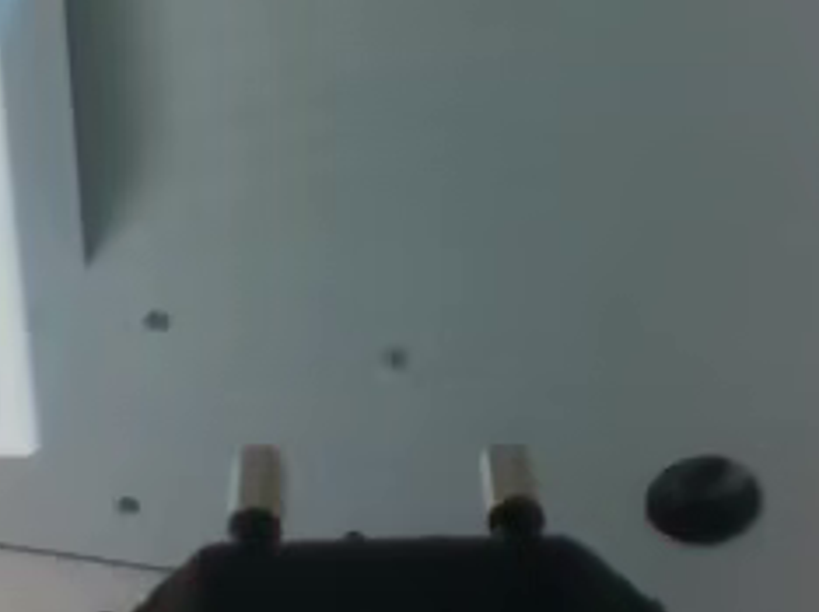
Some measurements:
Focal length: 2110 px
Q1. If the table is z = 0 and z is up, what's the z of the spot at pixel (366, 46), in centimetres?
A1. Approx. 0.0 cm.

